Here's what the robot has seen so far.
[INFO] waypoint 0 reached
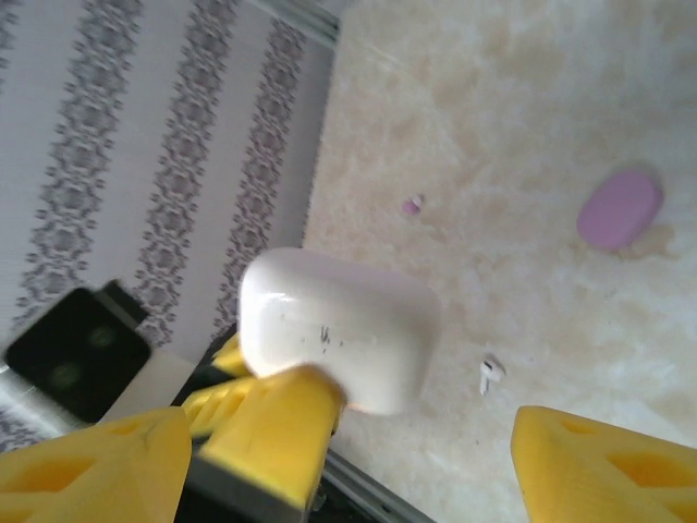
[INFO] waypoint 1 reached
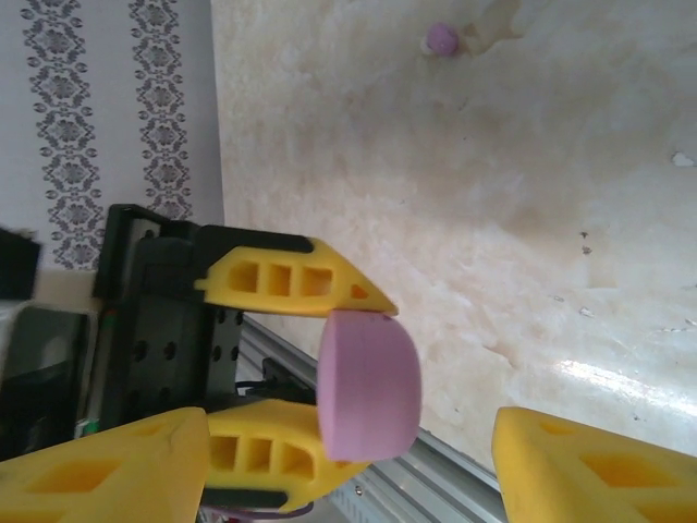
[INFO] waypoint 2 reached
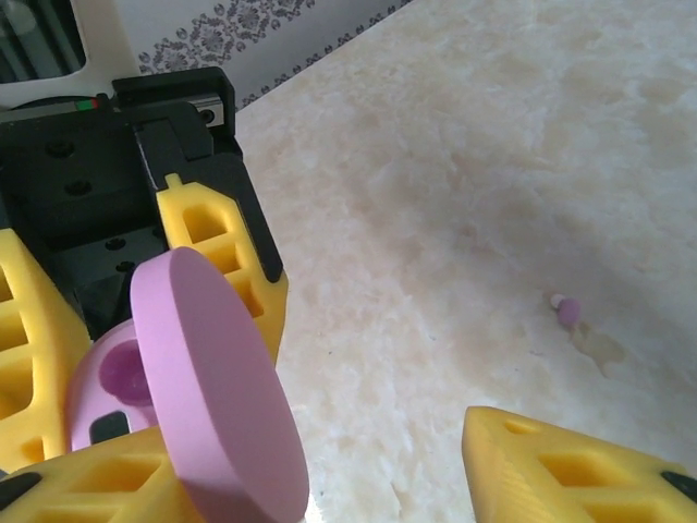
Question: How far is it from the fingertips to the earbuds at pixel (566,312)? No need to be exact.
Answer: 310 millimeters

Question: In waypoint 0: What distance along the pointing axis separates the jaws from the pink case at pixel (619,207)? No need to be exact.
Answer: 227 millimeters

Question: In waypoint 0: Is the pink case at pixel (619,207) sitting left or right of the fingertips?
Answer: Right

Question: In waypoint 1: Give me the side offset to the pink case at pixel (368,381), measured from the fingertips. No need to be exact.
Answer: Right 5 millimeters

